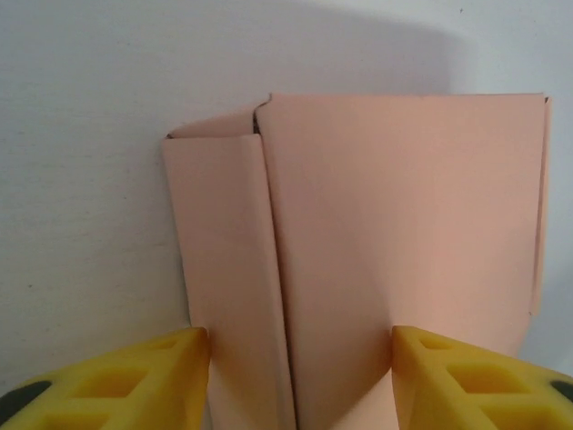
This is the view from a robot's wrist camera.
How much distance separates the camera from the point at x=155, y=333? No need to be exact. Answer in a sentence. The estimated depth of the point at x=155, y=333 from the camera is 10 centimetres.
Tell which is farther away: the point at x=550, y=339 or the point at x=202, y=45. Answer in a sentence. From the camera's viewpoint, the farther of the point at x=550, y=339 and the point at x=202, y=45 is the point at x=550, y=339.
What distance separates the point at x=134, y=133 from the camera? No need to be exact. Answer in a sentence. The picture puts the point at x=134, y=133 at a depth of 9 centimetres.
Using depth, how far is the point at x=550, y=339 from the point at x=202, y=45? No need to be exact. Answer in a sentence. As the crow flies, the point at x=550, y=339 to the point at x=202, y=45 is 43 centimetres.
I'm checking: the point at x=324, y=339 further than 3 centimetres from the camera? Yep
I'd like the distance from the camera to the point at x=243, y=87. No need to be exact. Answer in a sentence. Looking through the camera, the point at x=243, y=87 is about 10 centimetres away.
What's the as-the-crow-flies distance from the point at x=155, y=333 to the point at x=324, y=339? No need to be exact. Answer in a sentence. The distance separating the point at x=155, y=333 and the point at x=324, y=339 is roughly 5 centimetres.
